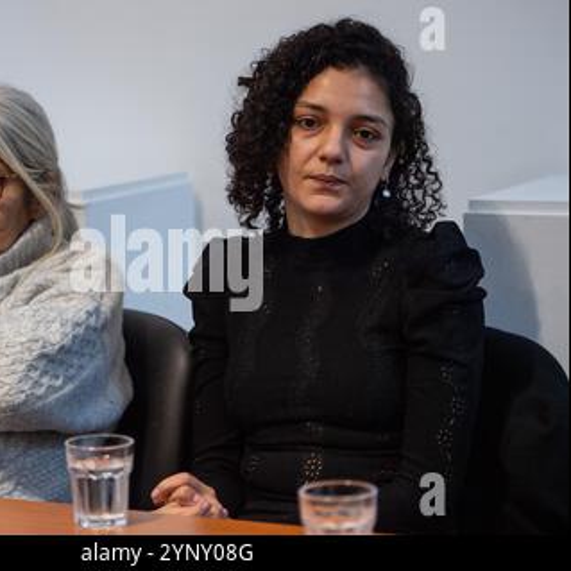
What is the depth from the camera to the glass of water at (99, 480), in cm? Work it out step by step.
Edge pixels: (99, 433), (99, 529)
Real span across the view ≈ 9.9 cm
Apparent span = 529 - 433 = 96 px
Focal length ≈ 2150 px
Depth = focal length * real span / apparent span = 2150 * 9.9 / 96 = 221.7 cm
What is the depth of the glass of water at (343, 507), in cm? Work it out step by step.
Edge pixels: (298, 507), (378, 507)
Real span across the view ≈ 7.6 cm
Apparent span = 378 - 298 = 80 px
Depth = focal length * real span / apparent span = 2150 * 7.6 / 80 = 204.2 cm
